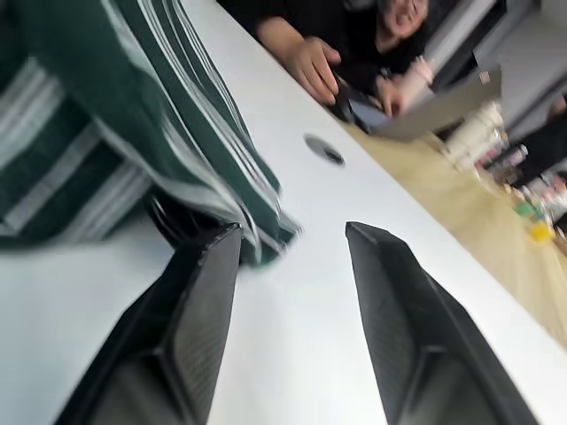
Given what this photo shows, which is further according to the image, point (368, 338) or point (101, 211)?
point (101, 211)

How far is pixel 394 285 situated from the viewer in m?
0.06

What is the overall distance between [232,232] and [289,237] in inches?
3.39

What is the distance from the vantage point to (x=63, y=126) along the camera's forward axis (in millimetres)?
101

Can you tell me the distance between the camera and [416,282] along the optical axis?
0.06 m

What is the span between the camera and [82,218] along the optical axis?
11.8 cm

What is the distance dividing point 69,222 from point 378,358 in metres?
0.13

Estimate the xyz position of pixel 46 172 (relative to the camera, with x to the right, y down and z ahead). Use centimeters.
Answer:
(-9.4, -2.1, 10.5)

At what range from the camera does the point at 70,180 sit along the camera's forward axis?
4.32 inches

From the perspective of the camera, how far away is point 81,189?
0.370 ft

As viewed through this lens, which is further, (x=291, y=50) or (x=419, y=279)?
(x=291, y=50)

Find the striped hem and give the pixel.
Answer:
[257, 231]

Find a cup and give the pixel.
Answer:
[470,134]

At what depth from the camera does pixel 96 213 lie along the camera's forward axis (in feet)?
0.39

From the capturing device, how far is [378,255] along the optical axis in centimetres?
7.1

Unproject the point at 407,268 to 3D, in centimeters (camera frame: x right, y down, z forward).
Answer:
(3.0, 1.1, 6.6)

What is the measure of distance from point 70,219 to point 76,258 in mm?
17

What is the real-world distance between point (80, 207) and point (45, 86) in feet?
0.15

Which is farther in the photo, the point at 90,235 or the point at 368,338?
the point at 90,235
